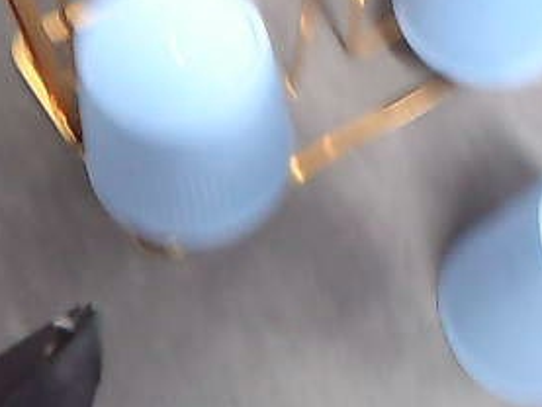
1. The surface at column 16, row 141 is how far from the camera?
about 0.420 m
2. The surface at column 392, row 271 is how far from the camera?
about 0.403 m
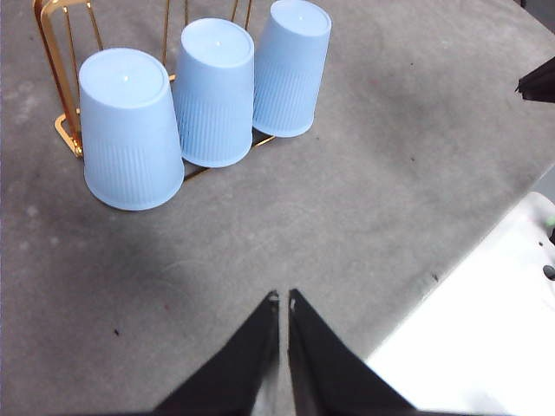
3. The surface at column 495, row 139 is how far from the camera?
about 0.572 m
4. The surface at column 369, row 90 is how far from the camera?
about 0.555 m
